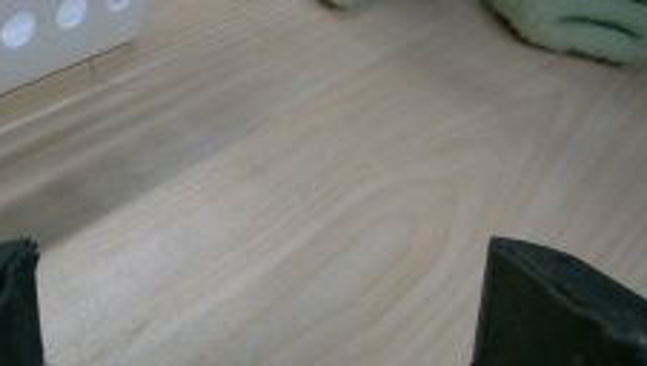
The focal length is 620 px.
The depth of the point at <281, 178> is 16.7 centimetres.
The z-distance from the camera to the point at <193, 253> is 14.1 centimetres.
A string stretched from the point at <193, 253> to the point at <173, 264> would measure 0.6 centimetres.
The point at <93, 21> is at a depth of 15.1 centimetres.
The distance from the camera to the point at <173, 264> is 13.7 centimetres.
